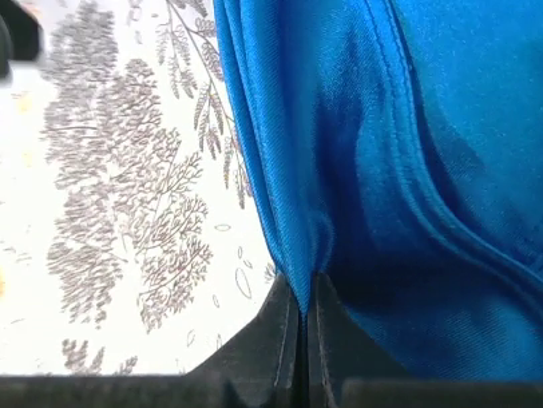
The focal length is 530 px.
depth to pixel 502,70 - 120 millimetres
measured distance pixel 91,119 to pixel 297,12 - 131 millimetres
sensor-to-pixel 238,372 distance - 79 millimetres
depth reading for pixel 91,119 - 238 millimetres
